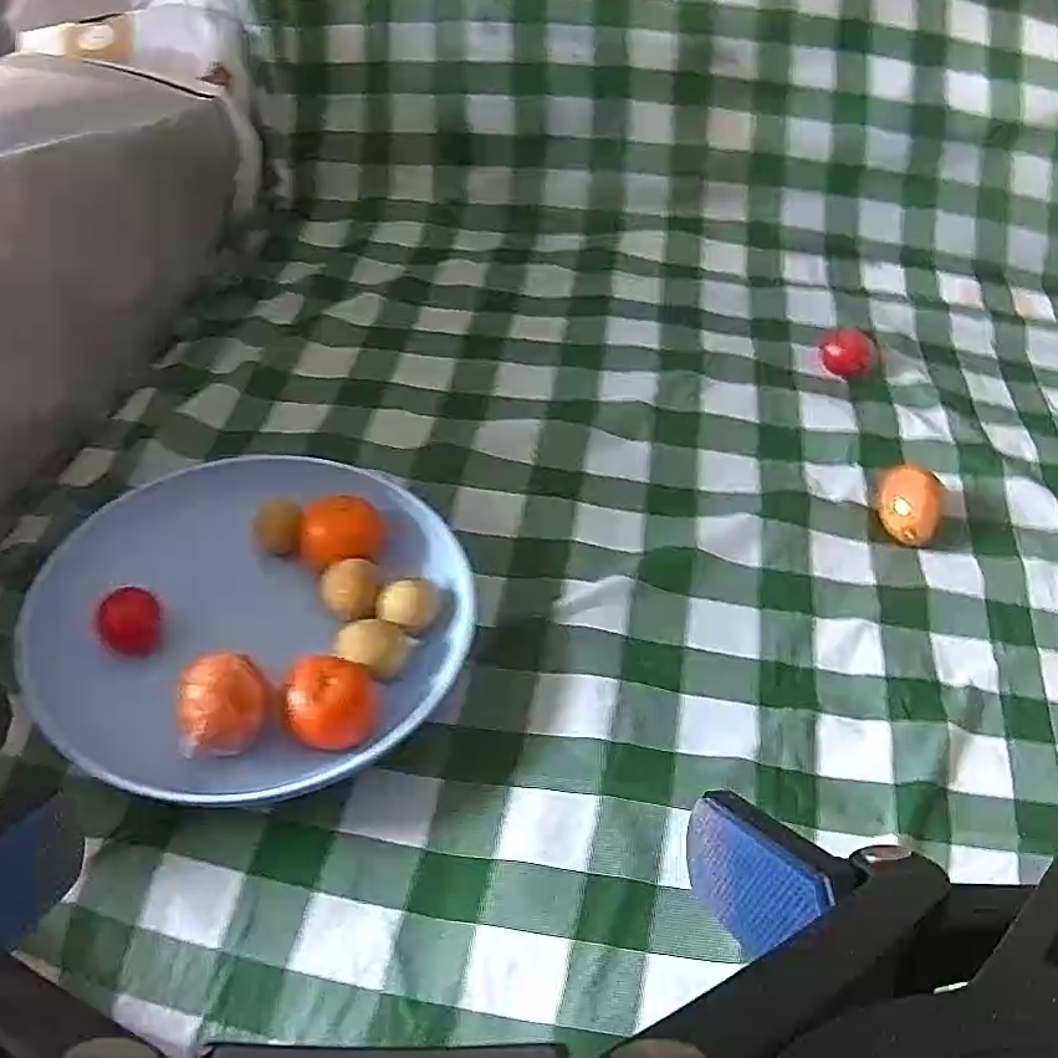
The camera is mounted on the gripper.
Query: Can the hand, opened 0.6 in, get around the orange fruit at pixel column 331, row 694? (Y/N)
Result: N.
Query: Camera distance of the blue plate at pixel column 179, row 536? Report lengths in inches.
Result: Roughly 17.4 in.
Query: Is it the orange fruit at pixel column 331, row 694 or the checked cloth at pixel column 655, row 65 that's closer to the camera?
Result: The orange fruit.
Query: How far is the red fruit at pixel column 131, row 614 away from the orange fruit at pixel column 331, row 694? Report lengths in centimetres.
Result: Roughly 10.3 cm.
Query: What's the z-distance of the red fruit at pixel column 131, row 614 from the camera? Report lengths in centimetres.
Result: Roughly 39.3 cm.
